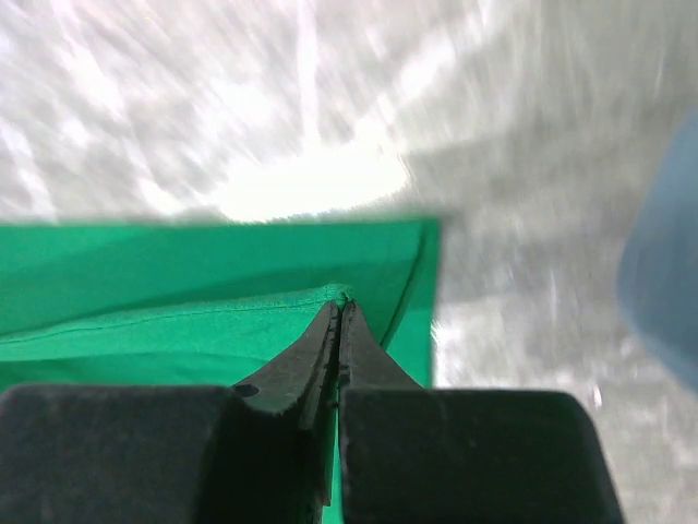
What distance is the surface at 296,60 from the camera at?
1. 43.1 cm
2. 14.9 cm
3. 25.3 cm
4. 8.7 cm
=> 3.
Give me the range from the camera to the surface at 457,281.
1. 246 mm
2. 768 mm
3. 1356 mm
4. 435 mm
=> 1.
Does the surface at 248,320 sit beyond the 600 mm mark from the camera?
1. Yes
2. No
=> 2.
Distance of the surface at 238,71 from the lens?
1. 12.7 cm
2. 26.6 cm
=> 2.
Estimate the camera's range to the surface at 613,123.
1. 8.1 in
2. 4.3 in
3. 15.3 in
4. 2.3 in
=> 1.
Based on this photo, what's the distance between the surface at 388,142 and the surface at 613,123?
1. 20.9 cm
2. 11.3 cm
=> 2.
